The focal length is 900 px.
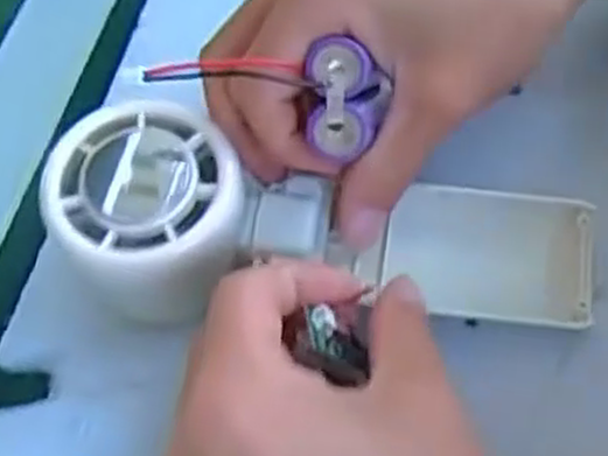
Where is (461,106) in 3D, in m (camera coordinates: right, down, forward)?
(0.048, -0.037, 0.266)

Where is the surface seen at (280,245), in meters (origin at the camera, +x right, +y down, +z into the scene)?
(-0.007, 0.005, 0.281)

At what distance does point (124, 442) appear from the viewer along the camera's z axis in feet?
0.945

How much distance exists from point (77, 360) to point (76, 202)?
0.196 ft

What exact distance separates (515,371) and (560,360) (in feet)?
0.048

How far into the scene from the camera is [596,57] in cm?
33.3

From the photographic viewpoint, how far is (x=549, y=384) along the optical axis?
10.58 inches

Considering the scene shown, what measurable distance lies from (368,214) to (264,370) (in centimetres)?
7.7

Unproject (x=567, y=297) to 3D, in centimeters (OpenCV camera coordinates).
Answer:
(8.3, 2.2, 27.6)

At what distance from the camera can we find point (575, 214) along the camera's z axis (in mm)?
281

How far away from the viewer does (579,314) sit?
269 mm

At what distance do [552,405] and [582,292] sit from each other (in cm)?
3.6

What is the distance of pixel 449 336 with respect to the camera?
0.914 feet

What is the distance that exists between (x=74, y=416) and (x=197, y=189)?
0.083m

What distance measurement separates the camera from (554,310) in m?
0.277

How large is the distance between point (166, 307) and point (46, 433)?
51mm

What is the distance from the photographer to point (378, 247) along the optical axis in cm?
28.1

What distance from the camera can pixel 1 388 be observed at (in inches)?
12.25
